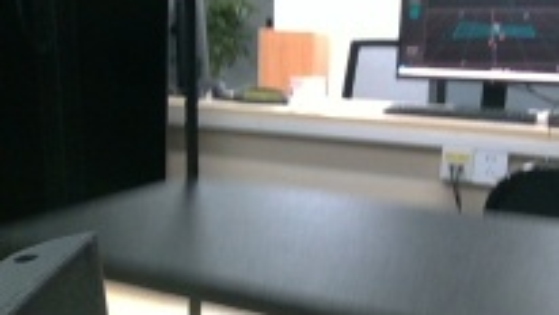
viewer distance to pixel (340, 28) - 4.1 m
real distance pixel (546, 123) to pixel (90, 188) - 1.2 m
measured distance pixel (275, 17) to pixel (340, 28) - 0.5 m
